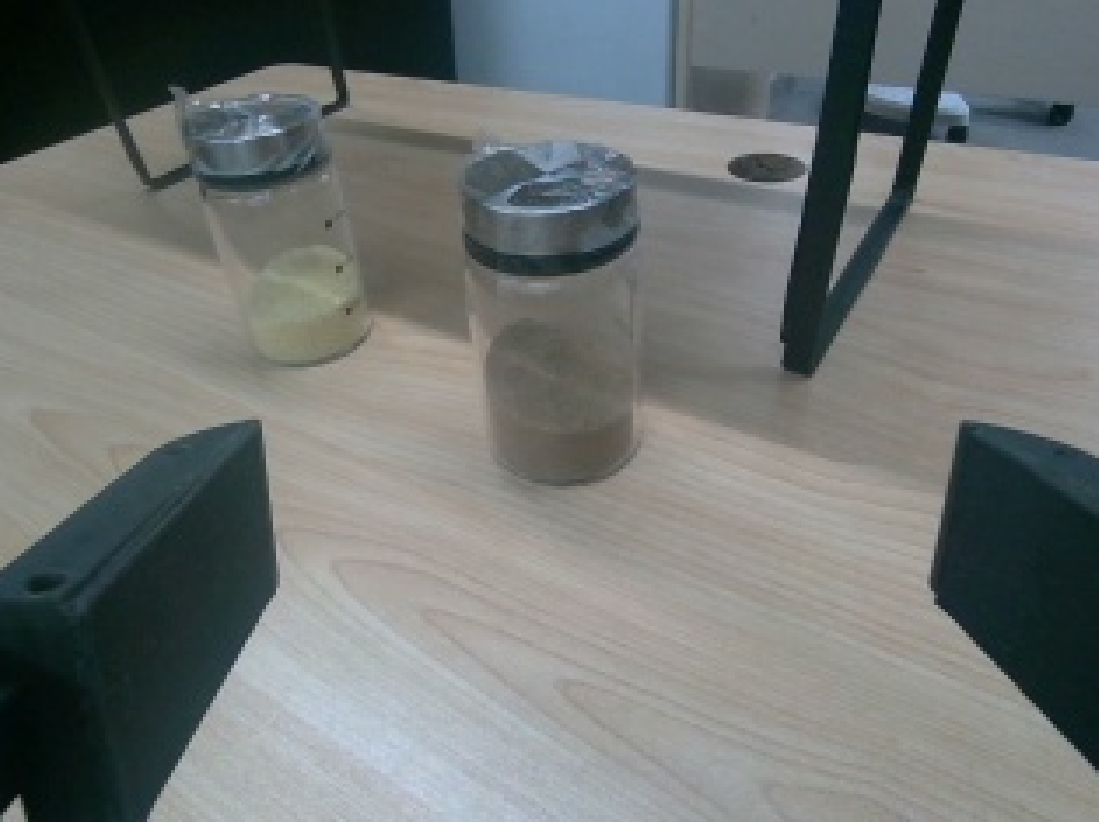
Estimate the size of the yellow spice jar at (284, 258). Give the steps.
Physical size: about 13.3 cm
Edge pixels: (245, 99), (310, 361)
Size in pixels = sqrt((310 - 245)^2 + (361 - 99)^2) = 270 px
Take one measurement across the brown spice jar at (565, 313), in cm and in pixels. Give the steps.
Physical size: about 6.5 cm
Edge pixels: (467, 313), (635, 313)
Size in pixels = 635 - 467 = 168 px
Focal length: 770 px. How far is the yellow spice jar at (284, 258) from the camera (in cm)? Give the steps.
Distance = focal length * physical size / size in pixels = 770 * 13.3 / 270 = 37.9 cm
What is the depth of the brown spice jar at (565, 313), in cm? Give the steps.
Distance = focal length * physical size / size in pixels = 770 * 6.5 / 168 = 29.8 cm
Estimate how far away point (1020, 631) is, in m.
0.085
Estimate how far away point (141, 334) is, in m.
0.466
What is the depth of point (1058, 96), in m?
1.390
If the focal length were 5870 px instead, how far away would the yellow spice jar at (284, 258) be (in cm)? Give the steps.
Distance = focal length * physical size / size in pixels = 5870 * 13.3 / 270 = 289.2 cm
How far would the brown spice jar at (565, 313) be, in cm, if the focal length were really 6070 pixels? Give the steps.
Distance = focal length * physical size / size in pixels = 6070 * 6.5 / 168 = 234.9 cm
